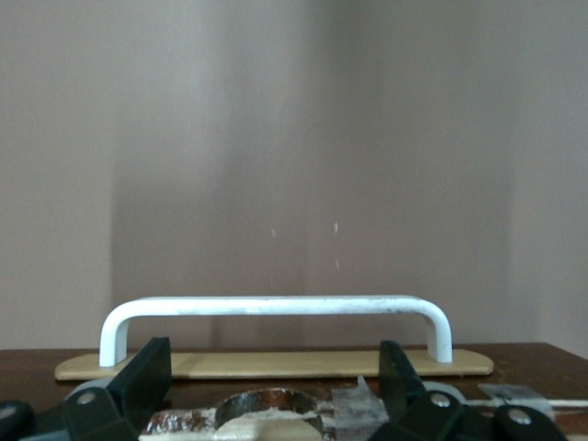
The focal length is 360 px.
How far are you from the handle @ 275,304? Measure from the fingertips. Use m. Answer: 0.036 m.
